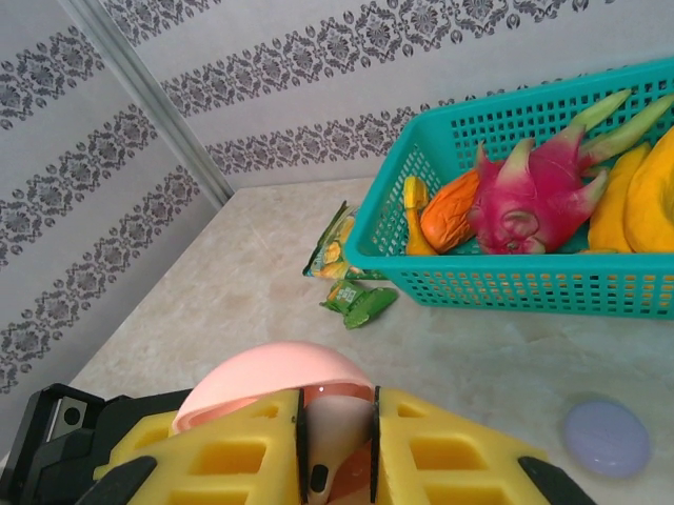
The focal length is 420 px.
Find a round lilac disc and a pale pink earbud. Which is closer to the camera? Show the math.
Round lilac disc: at (607, 438), depth ≈ 26.8 cm
Pale pink earbud: at (335, 426), depth ≈ 8.4 cm
Depths: 8.4 < 26.8
Answer: pale pink earbud
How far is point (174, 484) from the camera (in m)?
0.057
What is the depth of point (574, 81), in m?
0.422
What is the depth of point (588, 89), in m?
0.417
